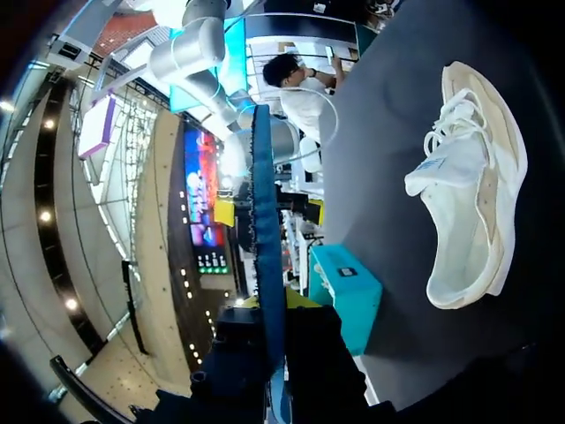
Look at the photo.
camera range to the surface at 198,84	0.4 meters
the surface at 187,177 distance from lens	6.0 meters
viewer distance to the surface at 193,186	6.1 meters
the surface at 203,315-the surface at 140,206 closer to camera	the surface at 140,206
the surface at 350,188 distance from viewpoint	0.6 meters
